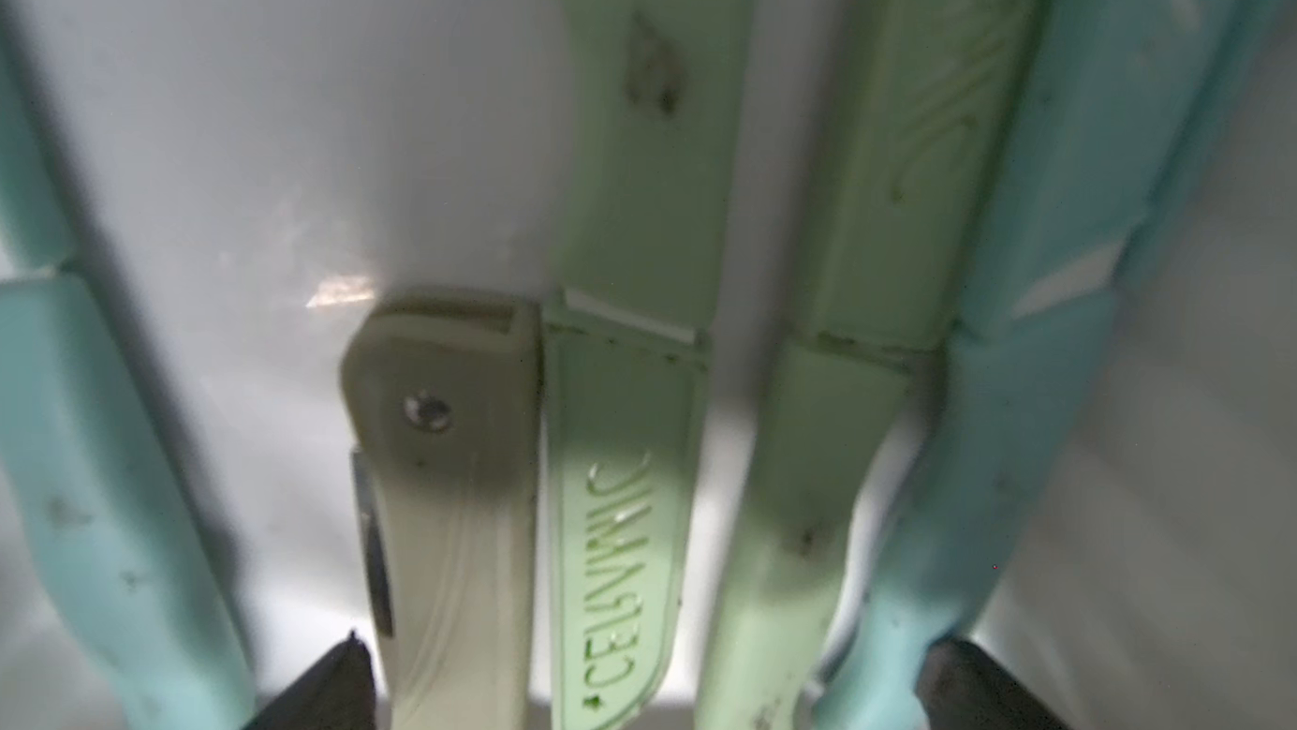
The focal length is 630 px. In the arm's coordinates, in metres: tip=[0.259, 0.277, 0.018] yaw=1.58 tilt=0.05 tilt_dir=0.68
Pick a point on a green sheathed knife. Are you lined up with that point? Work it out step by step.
Green sheathed knife: at (619, 545)
Spot straight below the gripper: (667, 677)
Error right in the picture ≈ -0.007 m
Error up in the picture ≈ 0.027 m
Picture right, in the arm's axes = (cos(yaw), sin(yaw)) = (cos(1.58), sin(1.58)) = (-0.009, 1.000)
Picture up, in the arm's axes = (-sin(yaw), cos(yaw)) = (-1.000, -0.009)
Move = error right × picture right + error up × picture up = -0.007 × (-0.009, 1.000) + 0.027 × (-1.000, -0.009) = (-0.027, -0.007) m
Goal = tip + move = (0.259, 0.277) + (-0.027, -0.007) = (0.232, 0.270) m
Length of the move = √((-0.027)² + (-0.007)²) = 0.028 m
Lined up (within 0.02 m)? 0.028 ≥ 0.02, so no
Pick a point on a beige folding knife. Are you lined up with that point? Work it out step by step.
Beige folding knife: at (454, 594)
Spot straight below the gripper: (667, 677)
Error right in the picture ≈ -0.027 m
Error up in the picture ≈ 0.023 m
Picture right, in the arm's axes = (cos(yaw), sin(yaw)) = (cos(1.58), sin(1.58)) = (-0.009, 1.000)
Picture up, in the arm's axes = (-sin(yaw), cos(yaw)) = (-1.000, -0.009)
Move = error right × picture right + error up × picture up = -0.027 × (-0.009, 1.000) + 0.023 × (-1.000, -0.009) = (-0.023, -0.027) m
Goal = tip + move = (0.259, 0.277) + (-0.023, -0.027) = (0.236, 0.250) m
Length of the move = √((-0.023)² + (-0.027)²) = 0.035 m
Lined up (within 0.02 m)? 0.035 ≥ 0.02, so no
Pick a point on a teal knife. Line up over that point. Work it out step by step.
Teal knife: at (83, 487)
Spot straight below the gripper: (667, 677)
Error right in the picture ≈ -0.070 m
Error up in the picture ≈ 0.037 m
Picture right, in the arm's axes = (cos(yaw), sin(yaw)) = (cos(1.58), sin(1.58)) = (-0.009, 1.000)
Picture up, in the arm's axes = (-sin(yaw), cos(yaw)) = (-1.000, -0.009)
Move = error right × picture right + error up × picture up = -0.070 × (-0.009, 1.000) + 0.037 × (-1.000, -0.009) = (-0.036, -0.070) m
Goal = tip + move = (0.259, 0.277) + (-0.036, -0.070) = (0.223, 0.207) m
Length of the move = √((-0.036)² + (-0.070)²) = 0.079 m
Already lined up (within 0.02 m)? 0.079 ≥ 0.02, so no
